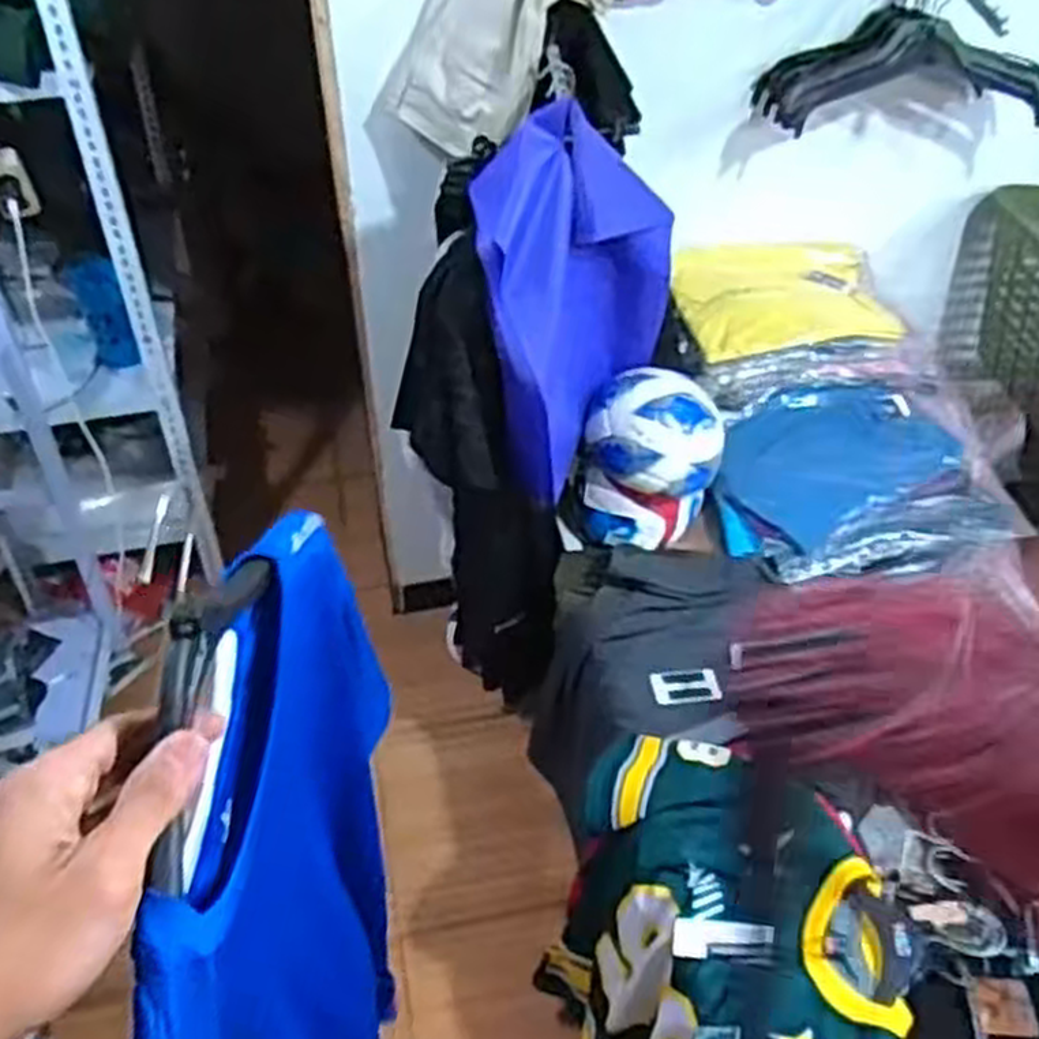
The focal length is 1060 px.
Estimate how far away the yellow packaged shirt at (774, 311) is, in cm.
174.0
